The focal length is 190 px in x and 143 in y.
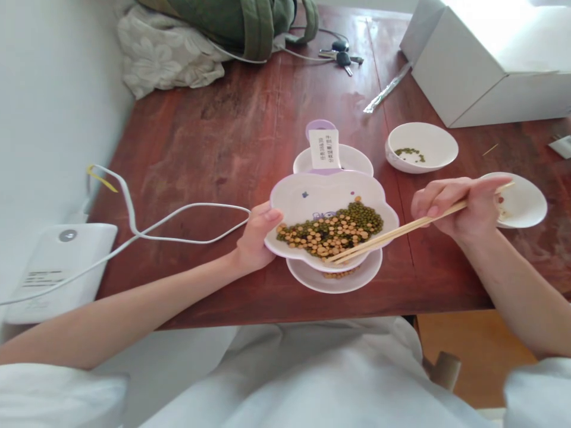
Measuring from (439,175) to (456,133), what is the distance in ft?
0.489

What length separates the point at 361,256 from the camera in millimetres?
196

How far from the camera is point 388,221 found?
198 millimetres

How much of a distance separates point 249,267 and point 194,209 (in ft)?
0.548

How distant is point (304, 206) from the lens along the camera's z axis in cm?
22.7

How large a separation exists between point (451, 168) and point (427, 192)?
0.751 feet

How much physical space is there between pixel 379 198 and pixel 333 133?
0.101 m

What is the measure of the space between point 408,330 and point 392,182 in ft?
1.438

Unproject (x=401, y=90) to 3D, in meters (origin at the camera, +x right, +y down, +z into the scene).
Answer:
(0.257, -0.371, 0.369)

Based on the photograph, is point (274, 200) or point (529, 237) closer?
point (274, 200)

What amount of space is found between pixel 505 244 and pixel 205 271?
352 mm

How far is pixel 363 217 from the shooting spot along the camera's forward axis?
0.714 feet

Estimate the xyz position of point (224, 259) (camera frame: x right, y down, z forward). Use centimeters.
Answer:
(-7.0, 7.2, 24.8)

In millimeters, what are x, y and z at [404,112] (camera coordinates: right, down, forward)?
(251, -290, 353)

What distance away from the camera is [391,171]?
31.4 cm

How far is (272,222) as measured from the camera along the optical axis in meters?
0.179

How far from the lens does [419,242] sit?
0.876ft

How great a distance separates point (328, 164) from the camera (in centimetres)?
18.4

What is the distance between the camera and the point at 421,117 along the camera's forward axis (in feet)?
1.129
